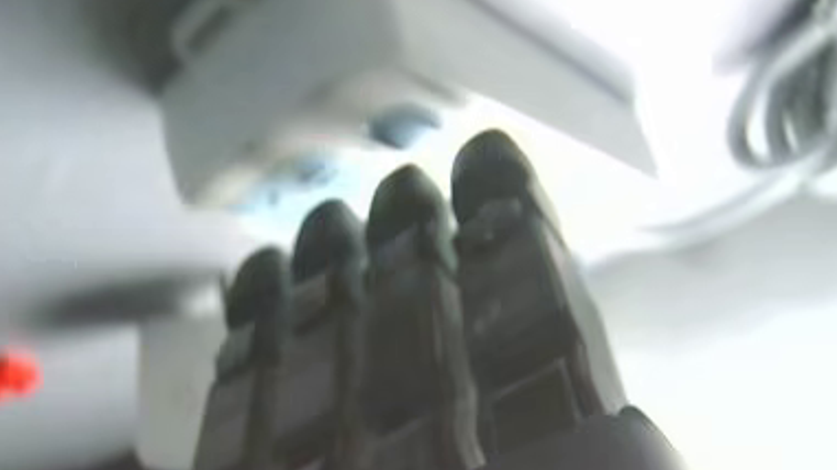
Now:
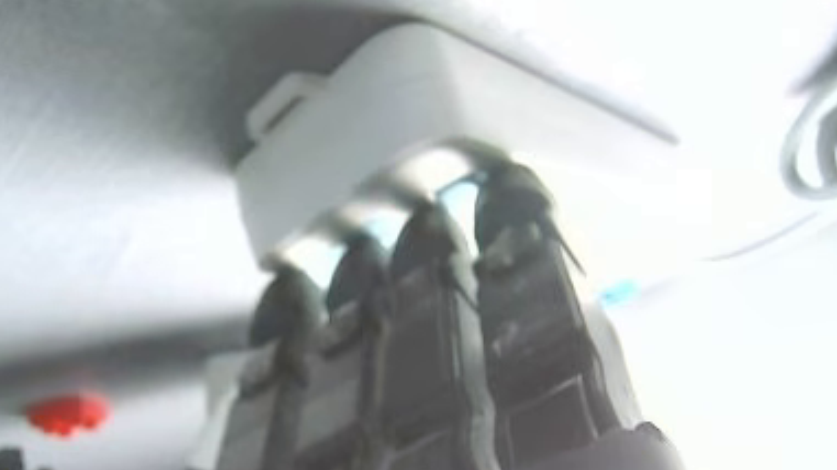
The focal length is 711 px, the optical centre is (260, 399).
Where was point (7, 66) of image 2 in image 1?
out of view
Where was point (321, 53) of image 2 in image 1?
out of view
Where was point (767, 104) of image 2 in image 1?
[718, 66]
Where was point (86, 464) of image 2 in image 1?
[14, 433]
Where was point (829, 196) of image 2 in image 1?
[778, 167]
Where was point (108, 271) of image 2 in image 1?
[27, 208]
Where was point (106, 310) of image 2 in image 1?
[29, 256]
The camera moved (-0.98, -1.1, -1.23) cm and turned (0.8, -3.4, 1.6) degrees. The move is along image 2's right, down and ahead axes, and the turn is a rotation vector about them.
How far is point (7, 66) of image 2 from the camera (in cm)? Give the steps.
In image 1: out of view, so can't triangulate
Estimated depth ≈ 13.7 cm
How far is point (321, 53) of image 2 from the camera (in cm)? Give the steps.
In image 1: out of view, so can't triangulate
Estimated depth ≈ 15.7 cm
